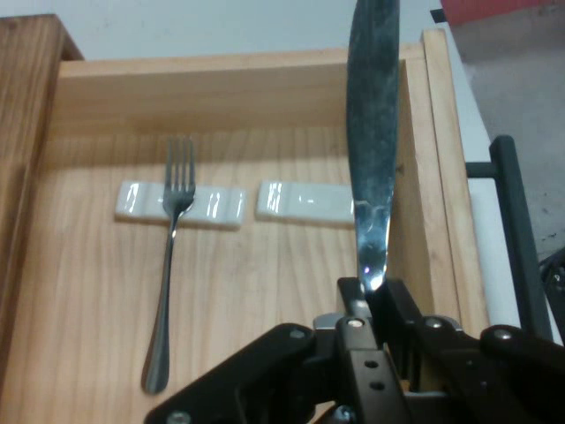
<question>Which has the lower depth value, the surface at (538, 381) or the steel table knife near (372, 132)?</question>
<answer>The surface at (538, 381)</answer>
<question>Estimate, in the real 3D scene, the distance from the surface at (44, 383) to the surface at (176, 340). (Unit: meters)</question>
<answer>0.109 m</answer>
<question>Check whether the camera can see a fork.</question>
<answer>Yep</answer>
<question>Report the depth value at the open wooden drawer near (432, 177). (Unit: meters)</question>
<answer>0.378 m</answer>
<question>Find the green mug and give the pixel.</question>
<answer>Not found</answer>
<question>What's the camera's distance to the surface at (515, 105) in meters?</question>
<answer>1.258 m</answer>
